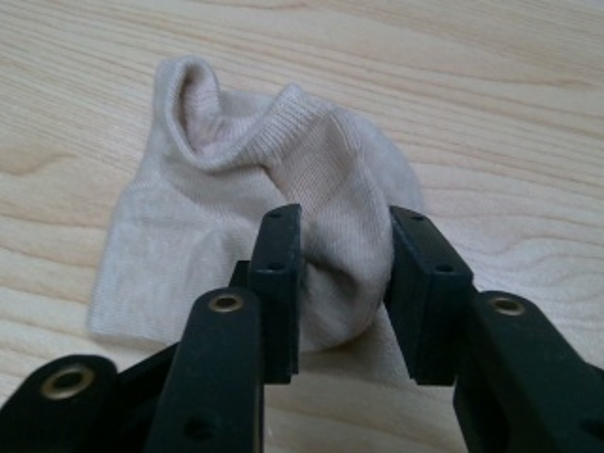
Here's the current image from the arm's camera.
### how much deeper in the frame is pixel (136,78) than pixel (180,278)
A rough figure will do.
approx. 49 mm

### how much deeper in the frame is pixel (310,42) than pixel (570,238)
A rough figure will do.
approx. 33 mm

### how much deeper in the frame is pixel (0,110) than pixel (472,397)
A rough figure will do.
approx. 77 mm

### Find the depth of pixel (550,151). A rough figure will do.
approx. 138 mm

